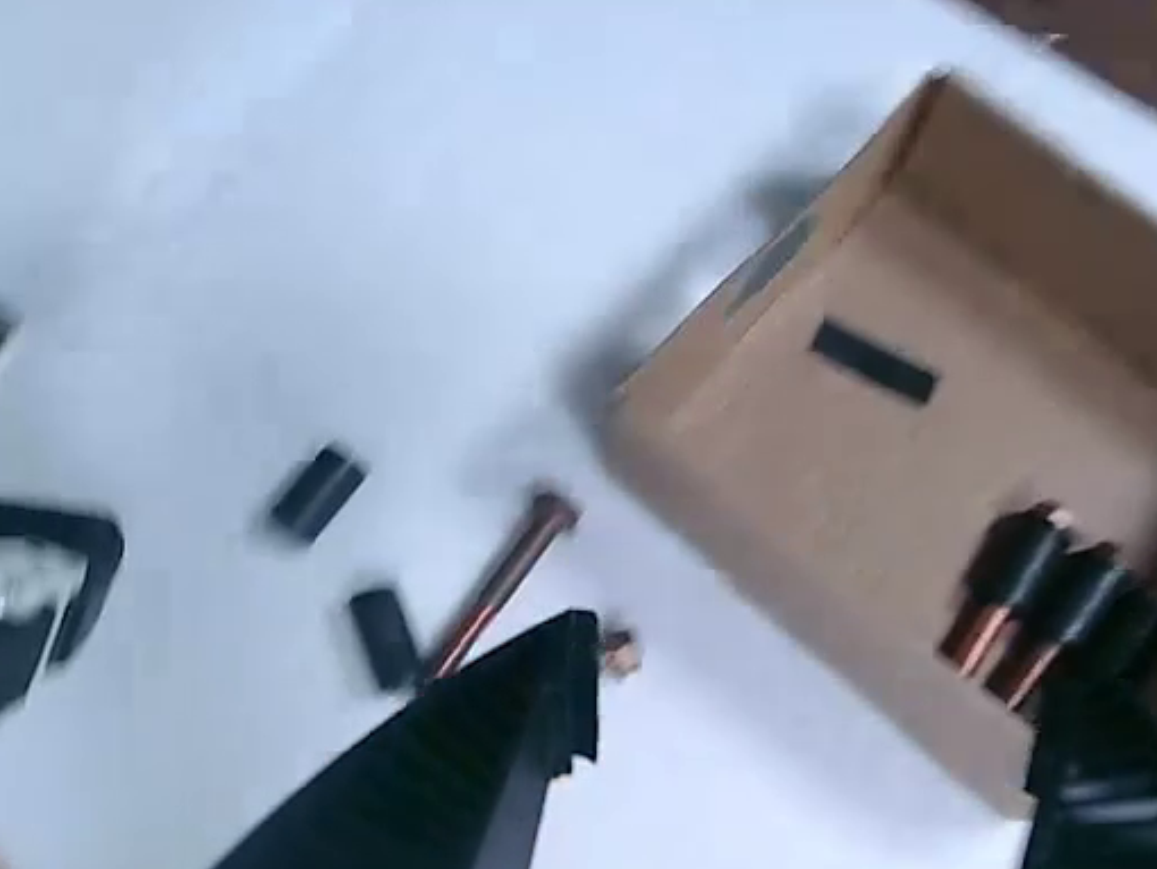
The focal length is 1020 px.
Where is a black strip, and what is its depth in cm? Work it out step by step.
Location: (881, 366)
Edges: (815, 334), (931, 392)
Size in pixels = √((931 - 815)² + (392 - 334)²) = 130 px
True size ≈ 5.0 cm
Distance = focal length × true size / size in pixels = 1020 × 5.0 / 130 = 39.2 cm
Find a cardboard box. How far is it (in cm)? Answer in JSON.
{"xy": [1067, 355], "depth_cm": 41.0}
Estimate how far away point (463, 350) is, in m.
0.377
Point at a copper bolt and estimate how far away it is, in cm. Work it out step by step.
Location: (554, 513)
Edges: (434, 659), (564, 499)
Size in pixels = √((564 - 434)² + (659 - 499)²) = 206 px
True size ≈ 6.8 cm
Distance = focal length × true size / size in pixels = 1020 × 6.8 / 206 = 33.7 cm
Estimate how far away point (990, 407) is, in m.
0.397
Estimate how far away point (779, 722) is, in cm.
34.6
